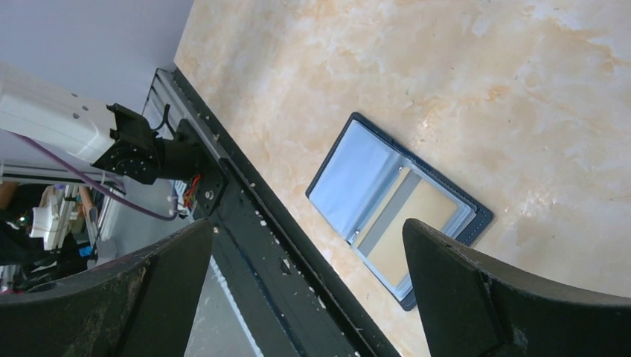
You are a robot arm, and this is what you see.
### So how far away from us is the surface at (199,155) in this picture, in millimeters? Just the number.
506

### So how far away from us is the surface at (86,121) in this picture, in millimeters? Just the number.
368

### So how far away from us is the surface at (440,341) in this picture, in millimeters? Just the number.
106

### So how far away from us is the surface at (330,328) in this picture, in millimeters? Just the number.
316

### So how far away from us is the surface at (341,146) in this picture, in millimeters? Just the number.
315

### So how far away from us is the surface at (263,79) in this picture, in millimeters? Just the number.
431

